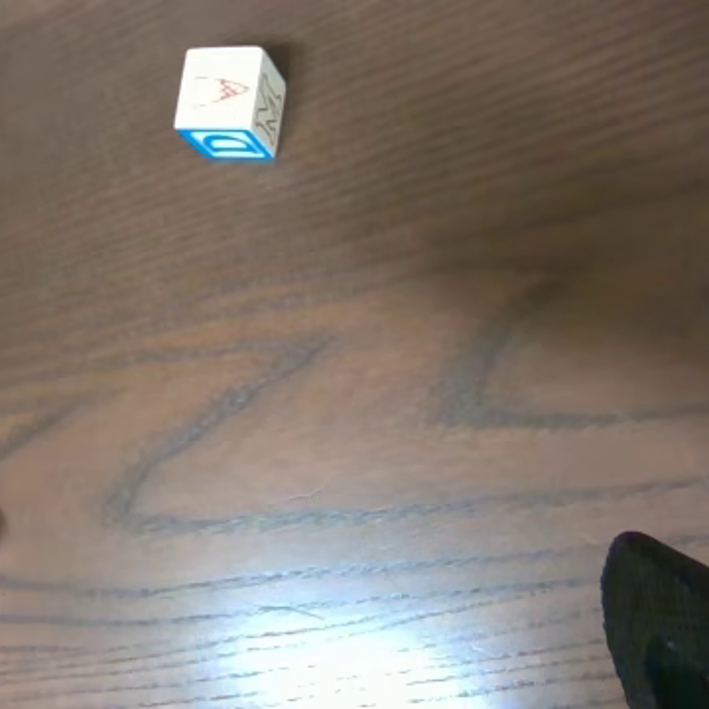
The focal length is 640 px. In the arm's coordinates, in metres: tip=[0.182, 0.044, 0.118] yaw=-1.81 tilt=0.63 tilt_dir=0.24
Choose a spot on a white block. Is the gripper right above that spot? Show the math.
White block: at (231, 107)
Going straight down, the gripper lands at: (407, 498)
Error right in the image ≈ -0.055 m
Error up in the image ≈ 0.135 m
Image right, in the arm's axes = (cos(yaw), sin(yaw)) = (cos(-1.81), sin(-1.81)) = (-0.237, -0.972)
Image up, in the arm's axes = (-sin(yaw), cos(yaw)) = (0.972, -0.237)
Move = error right × image right + error up × image up = -0.055 × (-0.237, -0.972) + 0.135 × (0.972, -0.237) = (0.144, 0.021) m
New position = tip + move = (0.182, 0.044) + (0.144, 0.021) = (0.326, 0.065) m
Distance to move = √(0.144² + 0.021²) = 0.146 m
Lined up (within 0.02 m)? 0.146 ≥ 0.02, so no
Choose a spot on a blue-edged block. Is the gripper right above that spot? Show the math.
Blue-edged block: at (225, 144)
Going straight down, the gripper lands at: (407, 498)
Error right in the image ≈ -0.063 m
Error up in the image ≈ 0.128 m
Image right, in the arm's axes = (cos(yaw), sin(yaw)) = (cos(-1.81), sin(-1.81)) = (-0.237, -0.972)
Image up, in the arm's axes = (-sin(yaw), cos(yaw)) = (0.972, -0.237)
Move = error right × image right + error up × image up = -0.063 × (-0.237, -0.972) + 0.128 × (0.972, -0.237) = (0.139, 0.031) m
New position = tip + move = (0.182, 0.044) + (0.139, 0.031) = (0.321, 0.075) m
Distance to move = √(0.139² + 0.031²) = 0.142 m
Lined up (within 0.02 m)? 0.142 ≥ 0.02, so no
